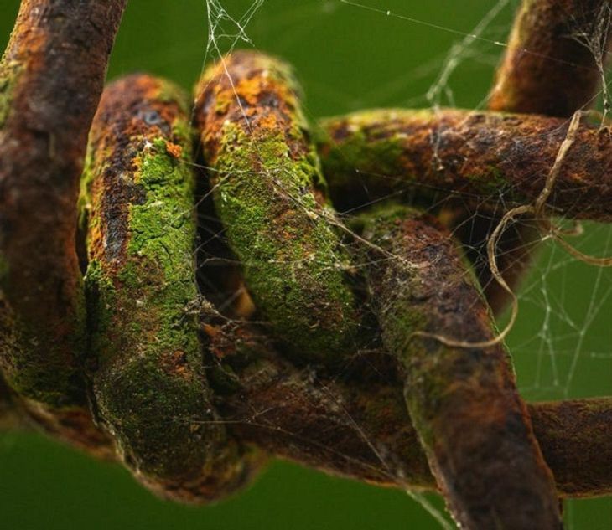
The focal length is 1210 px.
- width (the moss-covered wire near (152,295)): 0.003 metres
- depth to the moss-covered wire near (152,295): 0.032 metres
